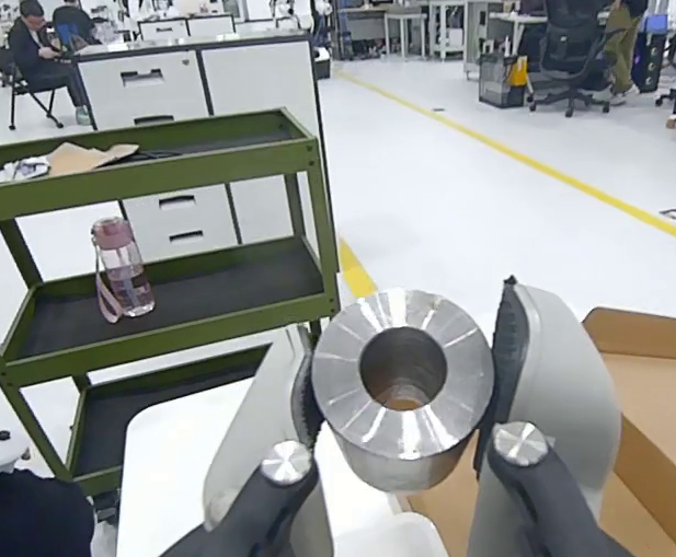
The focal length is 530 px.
Input: How far into the scene is point 569,216, counting from the camera? Report lengths in m.
Output: 2.29 m.
Input: Find out if the dark green cart near 67,322 is farther than 0.7 m from the camera
Write 1 for yes and 0 for no. Write skip for anything that's not in the picture.
Output: 1
